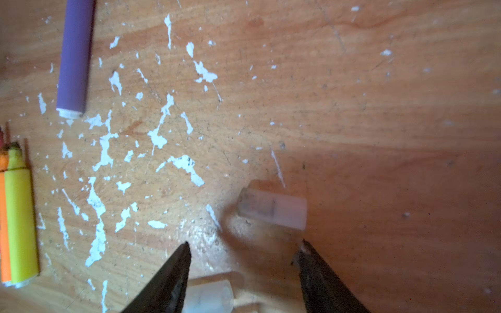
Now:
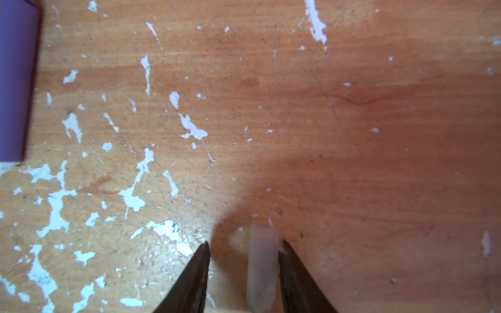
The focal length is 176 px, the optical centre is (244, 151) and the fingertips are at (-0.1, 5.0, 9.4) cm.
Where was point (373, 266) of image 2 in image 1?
[381, 199]
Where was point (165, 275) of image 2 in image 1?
[182, 202]
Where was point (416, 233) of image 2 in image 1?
[436, 163]
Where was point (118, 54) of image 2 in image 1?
[147, 18]
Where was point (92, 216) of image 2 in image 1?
[128, 154]
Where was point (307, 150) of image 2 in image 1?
[311, 82]
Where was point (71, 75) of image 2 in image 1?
[115, 41]
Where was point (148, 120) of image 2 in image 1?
[169, 70]
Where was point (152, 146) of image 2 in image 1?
[173, 92]
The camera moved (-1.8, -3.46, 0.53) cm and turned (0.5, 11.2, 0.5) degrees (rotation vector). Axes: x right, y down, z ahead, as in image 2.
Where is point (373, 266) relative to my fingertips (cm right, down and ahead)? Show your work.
Match in image 1: (381, 199)
Lens distortion: small
With the camera's turn undone = (381, 199) rotated by (-0.5, -11.2, -0.5) degrees = (333, 194)
Shift in y = 194 - 266 = -72 px
Pixels from centre = 194 - 151 = 43 px
Depth = (focal length * move down - pixels from centre * move ahead) / shift = (176 * (-3.46) - 43 * 0.53) / (-72) = (-608.96 - 22.79) / (-72) = -631.75 / (-72) = 8.8 cm
Right of the camera ~ 6.5 cm
Down from the camera ~ 5.4 cm
Offset = (right, down, depth) - fingertips = (6.5, 5.4, 8.8) - (-0.1, 5.0, 9.4) = (6.6, 0.4, -0.6) cm
Is that point where the fingertips would close? no
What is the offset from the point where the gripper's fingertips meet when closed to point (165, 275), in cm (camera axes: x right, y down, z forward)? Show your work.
Match in image 1: (182, 202)
Lens distortion: small
With the camera's turn undone = (182, 202) rotated by (-0.5, -11.2, -0.5) degrees = (140, 209)
Shift in y = 209 - 275 = -66 px
Pixels from centre = 209 - 151 = 58 px
Depth = (focal length * move down - pixels from centre * move ahead) / shift = (176 * (-3.46) - 58 * 0.53) / (-66) = (-608.96 - 30.74) / (-66) = -639.7 / (-66) = 9.7 cm
Right of the camera ~ -4.4 cm
Down from the camera ~ 6.4 cm
Offset = (right, down, depth) - fingertips = (-4.4, 6.4, 9.7) - (-0.1, 5.0, 9.4) = (-4.3, 1.4, 0.3) cm
Is that point where the fingertips would close? maybe
